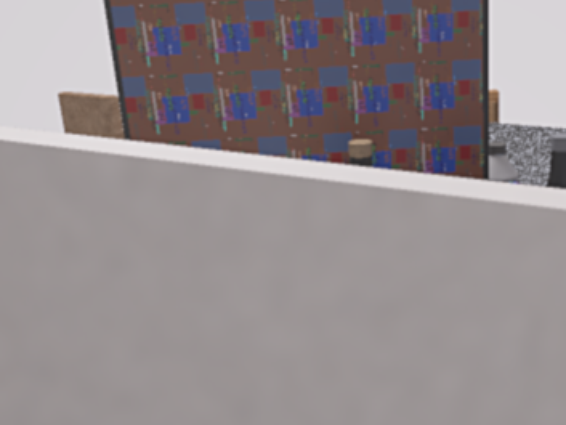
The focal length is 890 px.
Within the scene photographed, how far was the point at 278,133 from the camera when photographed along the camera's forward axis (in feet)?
4.24

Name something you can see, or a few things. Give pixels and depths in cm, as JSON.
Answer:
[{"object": "monitor", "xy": [310, 64], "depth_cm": 126.1}]

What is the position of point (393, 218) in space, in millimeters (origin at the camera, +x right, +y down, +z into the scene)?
(37, 2, 298)

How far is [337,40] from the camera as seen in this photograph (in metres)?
1.25

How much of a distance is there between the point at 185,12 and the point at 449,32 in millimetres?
362

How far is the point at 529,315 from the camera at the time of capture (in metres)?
0.28

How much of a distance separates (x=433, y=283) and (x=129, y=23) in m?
1.04

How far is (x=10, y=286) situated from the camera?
45.0cm

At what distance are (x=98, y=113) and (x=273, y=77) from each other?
1.49m

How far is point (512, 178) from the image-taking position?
1.37 metres

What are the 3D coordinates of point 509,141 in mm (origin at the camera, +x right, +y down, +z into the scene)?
(538, -170, 2085)

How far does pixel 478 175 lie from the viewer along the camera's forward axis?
1.29m

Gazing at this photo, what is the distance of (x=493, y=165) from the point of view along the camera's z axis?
4.508 feet

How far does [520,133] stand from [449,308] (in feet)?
6.40

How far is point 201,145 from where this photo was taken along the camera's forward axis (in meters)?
1.30
